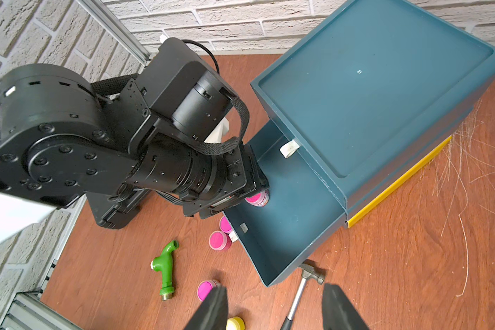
**Question:** Give me the in-plane correction for aiming the gripper at the hammer at (293,309). Use centimetres.
**Answer:** Right by 2.8cm / down by 29.0cm

**Question:** would 10cm of forward travel leave the gripper short of the hammer at (293,309)
**Answer:** Yes

